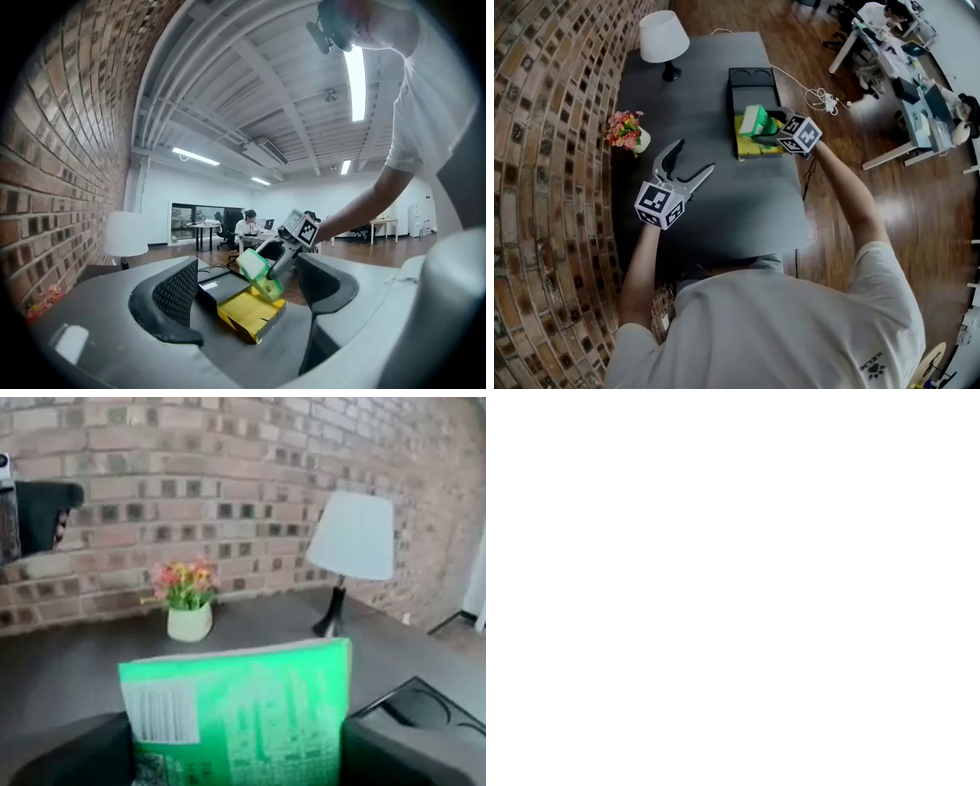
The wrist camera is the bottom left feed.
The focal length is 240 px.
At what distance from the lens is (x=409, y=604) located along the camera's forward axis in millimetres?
1596

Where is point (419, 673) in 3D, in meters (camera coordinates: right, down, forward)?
(0.434, 0.195, 0.495)

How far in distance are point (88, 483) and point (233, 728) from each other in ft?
2.19

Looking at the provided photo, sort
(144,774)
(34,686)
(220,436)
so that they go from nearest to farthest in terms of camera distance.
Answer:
(144,774)
(34,686)
(220,436)

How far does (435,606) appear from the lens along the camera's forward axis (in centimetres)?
195.5

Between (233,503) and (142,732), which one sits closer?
(142,732)

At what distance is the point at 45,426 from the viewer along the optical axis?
0.41 meters

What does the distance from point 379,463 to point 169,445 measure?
3.066 feet

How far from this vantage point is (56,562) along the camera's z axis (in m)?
0.54

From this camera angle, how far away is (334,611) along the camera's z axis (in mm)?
627

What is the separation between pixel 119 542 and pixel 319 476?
2.379 ft

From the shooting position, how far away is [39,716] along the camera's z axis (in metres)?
0.32

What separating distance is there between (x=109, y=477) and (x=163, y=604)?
39.7cm

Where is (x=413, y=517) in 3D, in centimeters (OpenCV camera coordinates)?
(101.8, -45.0, 124.8)

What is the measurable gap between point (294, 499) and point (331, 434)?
0.30 m

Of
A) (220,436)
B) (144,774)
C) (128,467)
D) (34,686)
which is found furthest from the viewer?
(220,436)

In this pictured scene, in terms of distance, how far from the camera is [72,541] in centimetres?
54.1

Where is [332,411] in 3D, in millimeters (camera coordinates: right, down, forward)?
(334, -668, 757)

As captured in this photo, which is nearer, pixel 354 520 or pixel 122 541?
pixel 354 520

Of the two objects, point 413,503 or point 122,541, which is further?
point 413,503

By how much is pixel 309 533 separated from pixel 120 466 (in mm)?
685

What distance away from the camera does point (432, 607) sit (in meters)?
1.91

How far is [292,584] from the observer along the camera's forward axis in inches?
37.49
